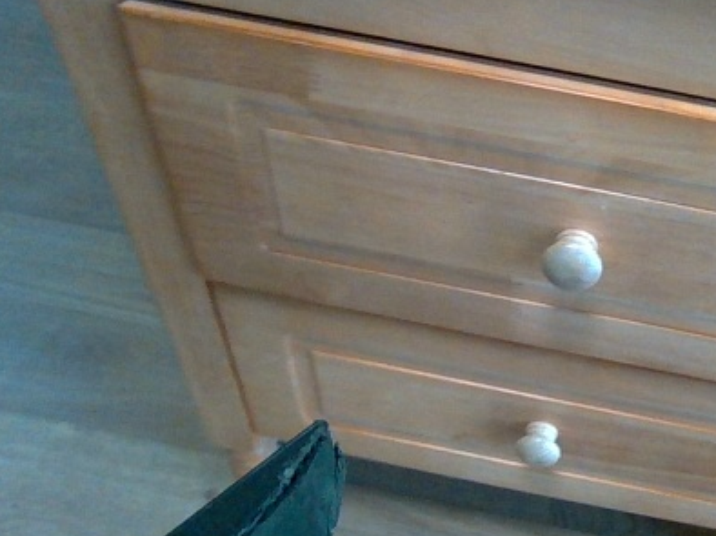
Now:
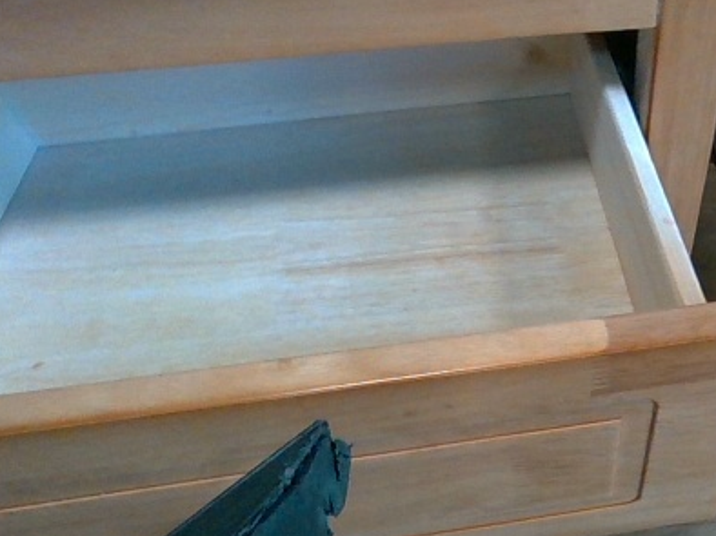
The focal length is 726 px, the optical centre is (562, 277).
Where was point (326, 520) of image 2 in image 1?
on the gripper
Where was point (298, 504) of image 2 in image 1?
on the gripper
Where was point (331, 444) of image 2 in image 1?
on the gripper
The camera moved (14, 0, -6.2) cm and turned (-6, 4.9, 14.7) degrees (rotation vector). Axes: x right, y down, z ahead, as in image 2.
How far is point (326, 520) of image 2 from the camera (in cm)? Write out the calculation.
Match in image 1: it moves with the camera, so can't triangulate
Depth ~ 9.4 cm
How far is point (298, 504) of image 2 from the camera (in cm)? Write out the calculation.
Match in image 1: it moves with the camera, so can't triangulate
Depth ~ 8.5 cm
